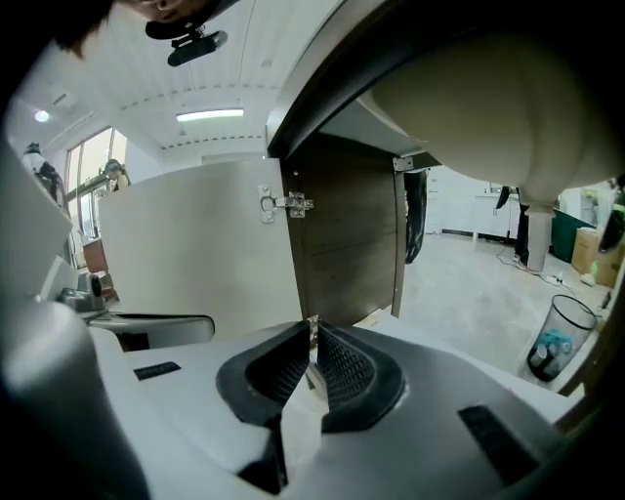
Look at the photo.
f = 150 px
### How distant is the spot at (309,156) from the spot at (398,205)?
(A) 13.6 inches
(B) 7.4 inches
(A) 13.6 inches

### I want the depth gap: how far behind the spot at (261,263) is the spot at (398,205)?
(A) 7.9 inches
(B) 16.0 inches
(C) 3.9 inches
(A) 7.9 inches

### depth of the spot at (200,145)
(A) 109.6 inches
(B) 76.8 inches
(A) 109.6 inches

